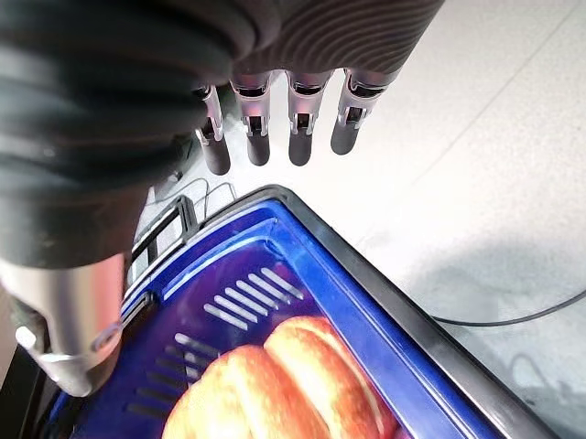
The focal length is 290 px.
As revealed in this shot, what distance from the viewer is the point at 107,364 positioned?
0.248 feet

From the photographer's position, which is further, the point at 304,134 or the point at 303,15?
the point at 304,134

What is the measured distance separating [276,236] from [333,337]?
102mm

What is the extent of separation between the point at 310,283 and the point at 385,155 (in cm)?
51.3

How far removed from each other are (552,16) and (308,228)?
752 millimetres

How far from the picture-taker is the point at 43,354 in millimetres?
64

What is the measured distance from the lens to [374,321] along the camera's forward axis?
14.4 cm

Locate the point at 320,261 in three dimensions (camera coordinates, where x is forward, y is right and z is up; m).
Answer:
(0.177, 0.025, -0.018)

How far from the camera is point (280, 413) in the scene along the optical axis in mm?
187

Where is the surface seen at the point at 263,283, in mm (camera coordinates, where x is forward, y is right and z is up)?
(289, -17, -51)

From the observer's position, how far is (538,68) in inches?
20.50

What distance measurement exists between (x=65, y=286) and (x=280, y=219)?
16.8 centimetres

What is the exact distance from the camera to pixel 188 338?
30.9 centimetres

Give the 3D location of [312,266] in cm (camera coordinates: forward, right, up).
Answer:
(18.5, 2.1, -2.2)

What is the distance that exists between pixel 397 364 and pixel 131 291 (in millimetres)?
256

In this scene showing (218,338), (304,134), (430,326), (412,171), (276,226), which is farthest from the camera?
(412,171)

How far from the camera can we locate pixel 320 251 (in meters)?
0.180

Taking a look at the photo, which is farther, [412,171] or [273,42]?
[412,171]

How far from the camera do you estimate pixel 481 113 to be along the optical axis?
1.760 feet

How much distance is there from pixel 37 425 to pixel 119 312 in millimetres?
274

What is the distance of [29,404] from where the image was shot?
248 millimetres

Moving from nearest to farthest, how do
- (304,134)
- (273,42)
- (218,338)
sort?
(273,42) < (304,134) < (218,338)

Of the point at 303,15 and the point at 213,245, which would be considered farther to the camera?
the point at 213,245
